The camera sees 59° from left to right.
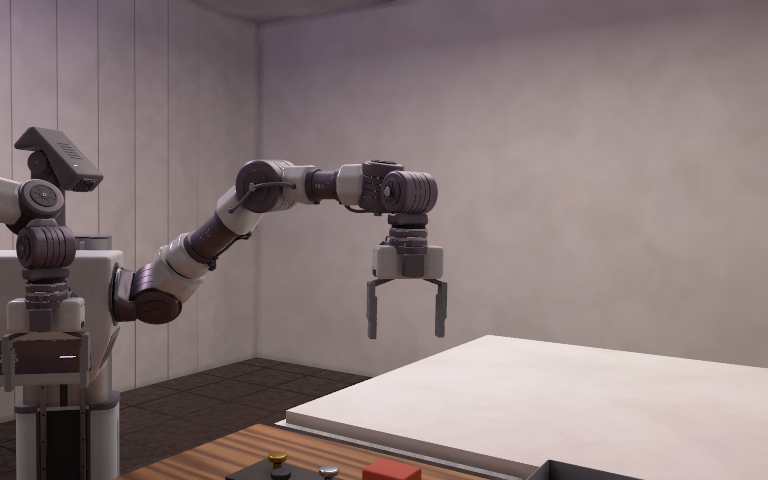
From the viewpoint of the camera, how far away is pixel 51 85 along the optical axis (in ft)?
14.34

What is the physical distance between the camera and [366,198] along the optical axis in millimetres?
1140

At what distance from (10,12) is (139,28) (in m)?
0.95

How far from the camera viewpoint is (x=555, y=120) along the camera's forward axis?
4.59m

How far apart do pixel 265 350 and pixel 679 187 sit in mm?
3685

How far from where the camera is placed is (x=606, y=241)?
14.540ft

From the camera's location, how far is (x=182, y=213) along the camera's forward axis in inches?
209.70

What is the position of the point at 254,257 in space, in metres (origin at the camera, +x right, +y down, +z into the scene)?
(-1.158, 0.156, 6.040)

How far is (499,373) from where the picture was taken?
6.532ft

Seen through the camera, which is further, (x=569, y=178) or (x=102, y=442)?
(x=569, y=178)

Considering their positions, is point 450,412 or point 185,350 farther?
point 185,350

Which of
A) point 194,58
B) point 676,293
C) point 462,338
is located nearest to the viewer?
point 676,293

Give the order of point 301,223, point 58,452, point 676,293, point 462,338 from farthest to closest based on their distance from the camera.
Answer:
point 301,223 > point 462,338 > point 676,293 > point 58,452

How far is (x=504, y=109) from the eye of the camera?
4778 millimetres

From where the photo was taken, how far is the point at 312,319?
575.6 cm

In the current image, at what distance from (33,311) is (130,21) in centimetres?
432.0

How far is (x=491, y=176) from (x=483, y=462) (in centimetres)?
367.3

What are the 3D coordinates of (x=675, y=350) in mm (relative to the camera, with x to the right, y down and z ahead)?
(1824, 692, 4228)

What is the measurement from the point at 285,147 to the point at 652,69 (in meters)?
3.02

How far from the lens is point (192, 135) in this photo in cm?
538.3

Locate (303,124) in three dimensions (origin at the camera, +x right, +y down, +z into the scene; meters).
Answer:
(-0.684, -0.981, 5.741)

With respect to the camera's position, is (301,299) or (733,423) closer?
(733,423)

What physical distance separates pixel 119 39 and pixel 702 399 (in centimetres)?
445.8
